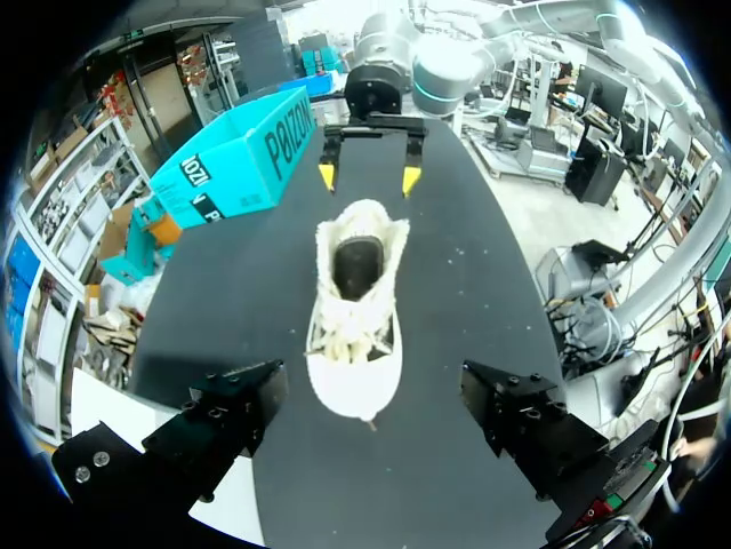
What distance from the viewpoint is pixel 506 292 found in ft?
0.92

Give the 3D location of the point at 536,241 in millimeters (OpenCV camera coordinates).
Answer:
(996, -239, 1216)

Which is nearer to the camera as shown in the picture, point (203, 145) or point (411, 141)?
point (411, 141)

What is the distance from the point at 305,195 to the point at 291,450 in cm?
41.3

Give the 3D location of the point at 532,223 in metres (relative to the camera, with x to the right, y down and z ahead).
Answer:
(1.048, -0.376, 1.299)

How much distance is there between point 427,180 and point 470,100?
105.0cm

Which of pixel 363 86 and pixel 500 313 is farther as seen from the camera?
pixel 500 313

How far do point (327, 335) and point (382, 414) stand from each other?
10.4 cm

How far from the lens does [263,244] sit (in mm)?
368

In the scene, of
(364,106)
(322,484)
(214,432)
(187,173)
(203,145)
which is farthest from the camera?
(203,145)

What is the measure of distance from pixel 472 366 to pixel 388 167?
0.45 m

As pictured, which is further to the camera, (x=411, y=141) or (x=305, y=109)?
(x=305, y=109)

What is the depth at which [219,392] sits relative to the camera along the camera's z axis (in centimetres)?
6.0

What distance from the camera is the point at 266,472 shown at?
18.6 centimetres

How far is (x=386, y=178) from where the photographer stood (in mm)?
430

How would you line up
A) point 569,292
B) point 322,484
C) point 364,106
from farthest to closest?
point 569,292 → point 364,106 → point 322,484

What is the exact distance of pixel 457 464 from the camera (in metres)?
0.18

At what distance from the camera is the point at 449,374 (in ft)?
0.78

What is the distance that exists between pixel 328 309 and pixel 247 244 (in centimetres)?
26.1

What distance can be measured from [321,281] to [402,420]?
160mm

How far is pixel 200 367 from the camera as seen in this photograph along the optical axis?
260mm

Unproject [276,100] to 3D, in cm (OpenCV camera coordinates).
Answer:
(-28.5, -54.0, 52.9)

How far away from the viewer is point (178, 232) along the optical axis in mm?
1203
